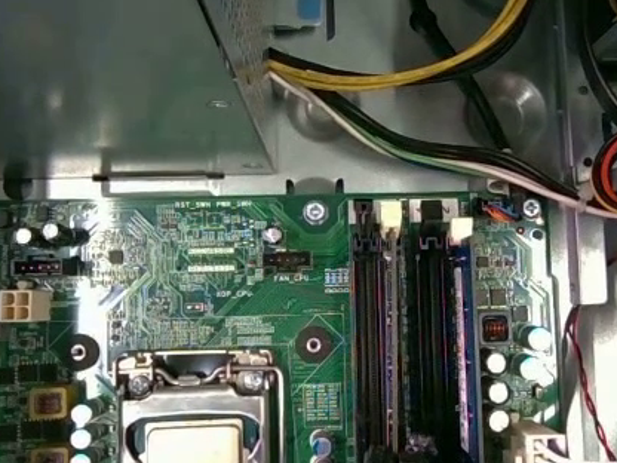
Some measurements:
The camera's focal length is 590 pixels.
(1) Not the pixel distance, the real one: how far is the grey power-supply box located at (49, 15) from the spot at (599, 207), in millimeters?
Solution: 160 millimeters or so.
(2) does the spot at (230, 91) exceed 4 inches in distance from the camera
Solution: yes
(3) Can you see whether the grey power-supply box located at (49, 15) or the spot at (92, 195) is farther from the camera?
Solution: Probably the spot at (92, 195).
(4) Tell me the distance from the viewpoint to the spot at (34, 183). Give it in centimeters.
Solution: Its depth is about 20.6 centimeters.
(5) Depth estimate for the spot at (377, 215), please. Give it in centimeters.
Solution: About 19.1 centimeters from the camera.
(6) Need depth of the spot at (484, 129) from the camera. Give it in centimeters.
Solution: Around 20.7 centimeters.
